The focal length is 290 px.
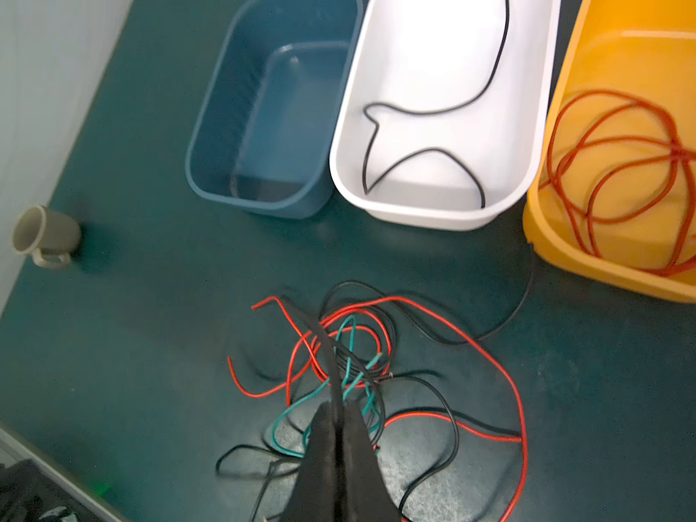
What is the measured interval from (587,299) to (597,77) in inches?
7.64

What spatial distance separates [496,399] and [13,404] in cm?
60.6

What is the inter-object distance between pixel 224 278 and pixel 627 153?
1.341 ft

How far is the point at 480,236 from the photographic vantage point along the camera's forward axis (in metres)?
0.28

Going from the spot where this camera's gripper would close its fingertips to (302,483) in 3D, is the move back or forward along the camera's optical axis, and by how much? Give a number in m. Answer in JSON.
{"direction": "back", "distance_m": 0.031}

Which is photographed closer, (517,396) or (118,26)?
(517,396)

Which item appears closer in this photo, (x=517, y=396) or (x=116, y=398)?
(x=517, y=396)

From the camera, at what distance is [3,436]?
15.24 inches

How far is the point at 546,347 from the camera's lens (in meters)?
0.25

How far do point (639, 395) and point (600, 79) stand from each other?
0.25 metres

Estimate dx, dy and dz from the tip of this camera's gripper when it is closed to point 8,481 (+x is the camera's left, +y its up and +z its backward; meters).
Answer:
(0.173, -0.059, -0.055)

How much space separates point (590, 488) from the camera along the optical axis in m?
0.22

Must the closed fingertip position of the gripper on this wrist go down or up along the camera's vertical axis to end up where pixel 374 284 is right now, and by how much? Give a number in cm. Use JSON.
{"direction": "up", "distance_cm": 2.6}

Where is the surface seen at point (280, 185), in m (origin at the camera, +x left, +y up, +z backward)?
(0.081, 0.085, -0.346)

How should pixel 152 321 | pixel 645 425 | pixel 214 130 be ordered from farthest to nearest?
pixel 152 321
pixel 214 130
pixel 645 425

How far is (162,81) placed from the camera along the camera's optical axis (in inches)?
17.93

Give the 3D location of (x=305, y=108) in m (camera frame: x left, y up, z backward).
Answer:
(0.053, 0.178, -0.359)

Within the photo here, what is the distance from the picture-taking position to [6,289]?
45.8cm

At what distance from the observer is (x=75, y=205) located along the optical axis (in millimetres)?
449

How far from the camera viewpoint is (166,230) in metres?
0.39

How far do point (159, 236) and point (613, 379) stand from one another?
1.624 feet

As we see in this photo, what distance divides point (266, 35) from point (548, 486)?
0.51 metres

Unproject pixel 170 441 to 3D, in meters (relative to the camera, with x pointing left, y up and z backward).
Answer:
(0.195, -0.185, -0.321)

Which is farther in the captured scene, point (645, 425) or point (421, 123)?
point (421, 123)

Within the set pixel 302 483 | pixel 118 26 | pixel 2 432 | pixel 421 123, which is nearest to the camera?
pixel 302 483

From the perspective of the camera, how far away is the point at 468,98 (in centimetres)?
30.2

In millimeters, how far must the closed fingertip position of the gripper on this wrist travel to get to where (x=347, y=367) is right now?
191
